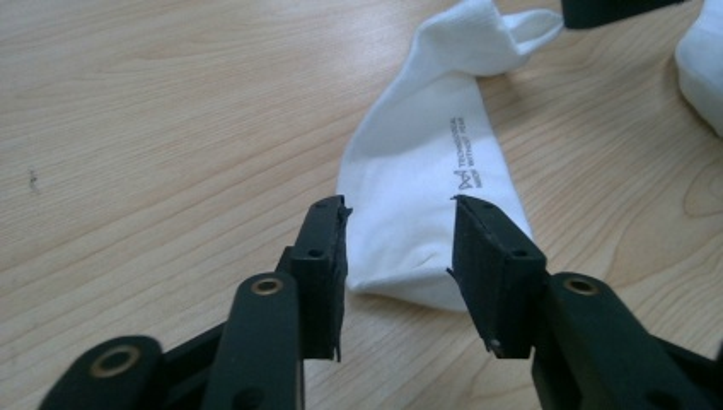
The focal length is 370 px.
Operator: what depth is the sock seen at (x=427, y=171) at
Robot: 0.164 m.
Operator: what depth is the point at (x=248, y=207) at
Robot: 0.159 m.
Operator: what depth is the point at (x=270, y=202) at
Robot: 0.161 m.
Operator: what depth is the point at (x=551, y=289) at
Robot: 0.068 m.
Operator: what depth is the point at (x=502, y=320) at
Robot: 0.075 m.
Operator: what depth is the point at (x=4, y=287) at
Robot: 0.139 m.
